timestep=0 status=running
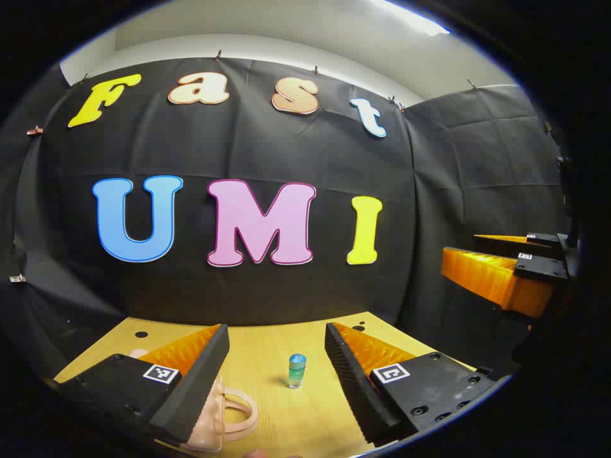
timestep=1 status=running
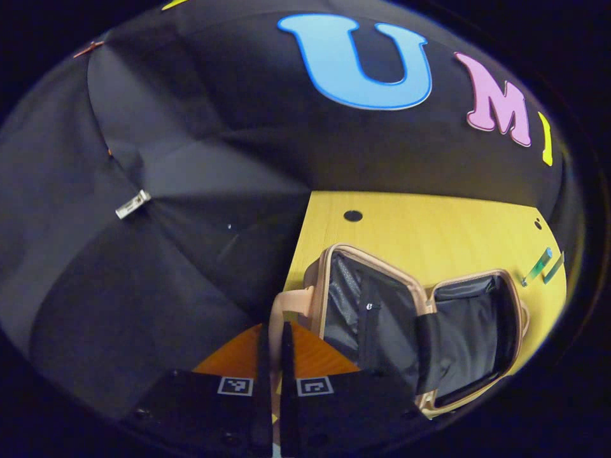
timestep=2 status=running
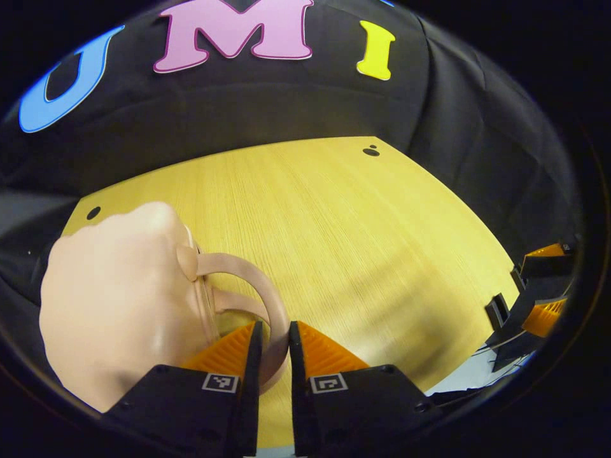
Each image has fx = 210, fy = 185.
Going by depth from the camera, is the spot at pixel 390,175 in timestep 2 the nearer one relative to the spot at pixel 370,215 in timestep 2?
No.
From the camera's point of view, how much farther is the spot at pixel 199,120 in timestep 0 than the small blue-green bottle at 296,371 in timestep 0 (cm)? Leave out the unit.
21
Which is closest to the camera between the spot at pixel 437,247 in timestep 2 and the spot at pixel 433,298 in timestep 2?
spot at pixel 433,298 in timestep 2
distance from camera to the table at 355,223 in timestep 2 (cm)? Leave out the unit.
38
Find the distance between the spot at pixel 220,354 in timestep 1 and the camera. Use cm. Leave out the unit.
8
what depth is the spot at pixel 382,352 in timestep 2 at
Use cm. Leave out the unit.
21
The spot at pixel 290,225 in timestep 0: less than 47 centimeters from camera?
No.
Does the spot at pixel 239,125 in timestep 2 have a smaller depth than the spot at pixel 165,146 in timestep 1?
No.
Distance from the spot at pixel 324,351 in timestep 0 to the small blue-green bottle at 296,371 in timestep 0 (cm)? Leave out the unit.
26
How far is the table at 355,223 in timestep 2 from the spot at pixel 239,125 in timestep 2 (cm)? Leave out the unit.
41
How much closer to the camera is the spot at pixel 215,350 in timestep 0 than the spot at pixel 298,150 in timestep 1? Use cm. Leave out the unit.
41
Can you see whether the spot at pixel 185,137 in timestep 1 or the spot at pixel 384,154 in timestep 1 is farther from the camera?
spot at pixel 384,154 in timestep 1
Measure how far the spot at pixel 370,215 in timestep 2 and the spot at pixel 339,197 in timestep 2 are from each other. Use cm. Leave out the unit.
8
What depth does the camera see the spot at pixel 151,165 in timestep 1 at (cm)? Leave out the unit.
36
